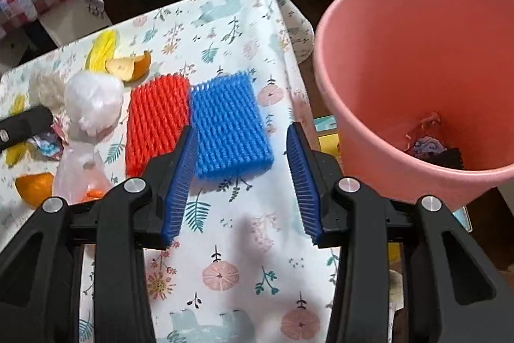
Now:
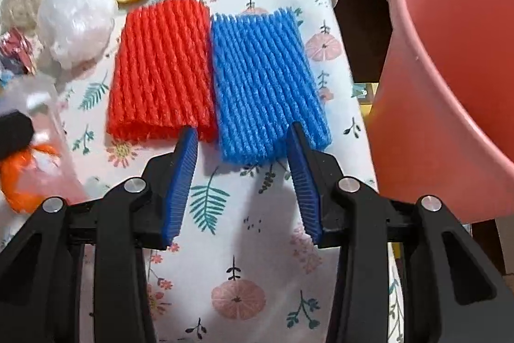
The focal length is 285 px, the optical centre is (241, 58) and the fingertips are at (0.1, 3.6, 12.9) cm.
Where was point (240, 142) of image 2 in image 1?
[212, 163]
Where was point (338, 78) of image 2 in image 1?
[280, 116]
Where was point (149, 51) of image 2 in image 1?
[148, 116]
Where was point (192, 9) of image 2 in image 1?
[175, 82]
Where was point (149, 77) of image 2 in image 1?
[150, 134]
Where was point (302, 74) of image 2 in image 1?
[253, 116]
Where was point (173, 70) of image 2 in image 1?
[165, 127]
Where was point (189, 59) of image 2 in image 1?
[175, 118]
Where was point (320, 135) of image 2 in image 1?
[267, 155]
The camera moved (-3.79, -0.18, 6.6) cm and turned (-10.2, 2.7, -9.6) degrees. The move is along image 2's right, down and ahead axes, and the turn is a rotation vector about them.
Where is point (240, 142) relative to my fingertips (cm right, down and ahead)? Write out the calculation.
Match in image 1: (212, 163)
Lens distortion: too large to triangulate
Depth: about 12.3 cm
Right of the camera = (x - centre x) * depth / focal length = (240 - 241) * 12.3 / 285 = 0.0 cm
Down from the camera = (y - centre y) * depth / focal length = (142 - 58) * 12.3 / 285 = 3.6 cm
Offset = (right, down, depth) - fingertips = (0.0, 3.6, 12.3) - (0.1, 3.6, 12.9) = (-0.1, 0.0, -0.6) cm
Between the fingers? yes
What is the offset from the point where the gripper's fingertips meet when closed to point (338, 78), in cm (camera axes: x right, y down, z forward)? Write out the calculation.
Match in image 1: (280, 116)
Lens distortion: small
With the camera's turn undone = (280, 116) rotated by (10.2, -2.7, 9.6) degrees = (260, 69)
Shift in x = 260 - 338 = -78 px
Pixels from centre = 260 - 241 = 19 px
Depth = (focal length * move right - pixels from centre * move ahead) / shift = (285 * (-3.79) - 19 * 6.6) / (-78) = (-1080.15 - 125.4) / (-78) = -1205.55 / (-78) = 15.5 cm
Right of the camera: about 5.5 cm
Down from the camera: about 1.1 cm
Offset = (right, down, depth) - fingertips = (5.5, 1.1, 15.5) - (0.1, 3.6, 12.9) = (5.4, -2.5, 2.6) cm
Between the fingers? no
